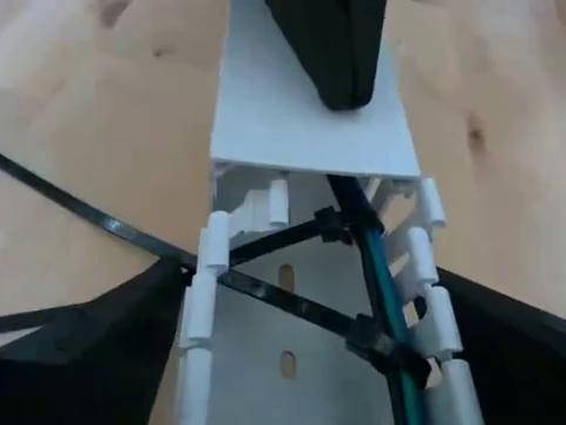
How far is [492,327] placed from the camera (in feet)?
0.253

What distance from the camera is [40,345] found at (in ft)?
0.193

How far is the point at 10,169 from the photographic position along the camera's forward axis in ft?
0.409

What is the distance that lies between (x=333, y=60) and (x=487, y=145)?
9.8 cm

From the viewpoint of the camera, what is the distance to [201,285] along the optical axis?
0.266ft

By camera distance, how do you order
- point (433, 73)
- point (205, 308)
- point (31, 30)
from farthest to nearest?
point (433, 73) → point (31, 30) → point (205, 308)

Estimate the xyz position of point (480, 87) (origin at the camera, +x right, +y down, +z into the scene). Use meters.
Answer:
(0.095, -0.060, 0.188)

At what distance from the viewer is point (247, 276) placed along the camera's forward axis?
117mm

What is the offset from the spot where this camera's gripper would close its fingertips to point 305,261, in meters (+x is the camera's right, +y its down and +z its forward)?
(0.002, -0.004, 0.015)

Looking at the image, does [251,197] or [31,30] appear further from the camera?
[31,30]

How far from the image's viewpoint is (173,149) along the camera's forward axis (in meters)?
0.139

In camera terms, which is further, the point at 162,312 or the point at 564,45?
the point at 564,45

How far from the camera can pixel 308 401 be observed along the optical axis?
10.0 cm

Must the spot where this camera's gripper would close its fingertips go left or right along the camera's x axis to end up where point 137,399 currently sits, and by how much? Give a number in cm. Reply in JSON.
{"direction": "left", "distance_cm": 3.5}

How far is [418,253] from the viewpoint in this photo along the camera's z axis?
9.2cm

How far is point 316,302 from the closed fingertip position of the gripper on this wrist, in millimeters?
9

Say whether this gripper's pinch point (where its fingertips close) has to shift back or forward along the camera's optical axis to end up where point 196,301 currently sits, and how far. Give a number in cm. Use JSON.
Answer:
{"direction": "back", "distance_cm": 3.1}

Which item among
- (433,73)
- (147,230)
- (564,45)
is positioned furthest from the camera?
(564,45)

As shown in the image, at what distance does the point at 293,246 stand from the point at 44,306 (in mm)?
75

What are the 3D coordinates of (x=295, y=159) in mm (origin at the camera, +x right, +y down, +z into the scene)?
(3, -13, 96)

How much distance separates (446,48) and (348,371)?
0.567 ft

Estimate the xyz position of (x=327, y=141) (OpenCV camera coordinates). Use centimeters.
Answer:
(1.1, -1.9, 10.1)

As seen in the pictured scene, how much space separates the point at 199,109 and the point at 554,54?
0.196 metres

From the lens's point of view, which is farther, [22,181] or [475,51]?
[475,51]

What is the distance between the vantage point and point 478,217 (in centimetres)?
14.4

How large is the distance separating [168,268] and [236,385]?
0.036 meters

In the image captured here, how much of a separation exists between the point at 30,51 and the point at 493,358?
194mm
